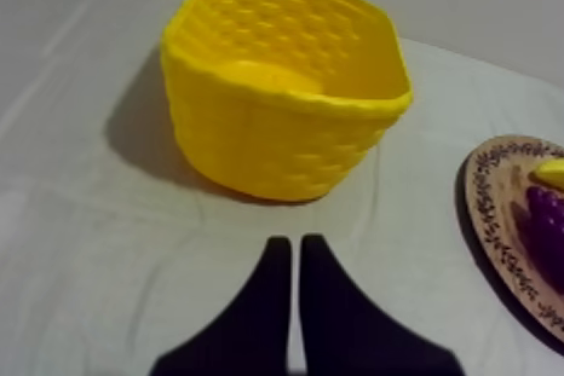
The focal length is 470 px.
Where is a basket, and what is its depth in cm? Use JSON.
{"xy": [326, 80], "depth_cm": 51.7}
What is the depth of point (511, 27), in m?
0.681
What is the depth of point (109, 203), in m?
0.341
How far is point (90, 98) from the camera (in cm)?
42.6
